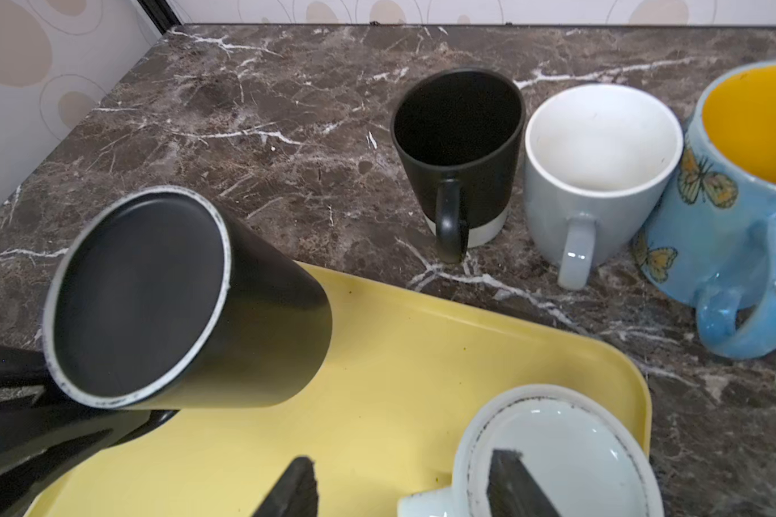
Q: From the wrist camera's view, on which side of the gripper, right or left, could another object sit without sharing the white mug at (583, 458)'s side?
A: Left.
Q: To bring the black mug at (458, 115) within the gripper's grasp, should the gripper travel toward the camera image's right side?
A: Yes.
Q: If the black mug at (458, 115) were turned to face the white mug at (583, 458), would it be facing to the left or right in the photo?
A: Right.
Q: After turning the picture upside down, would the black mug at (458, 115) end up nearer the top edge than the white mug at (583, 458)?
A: No.
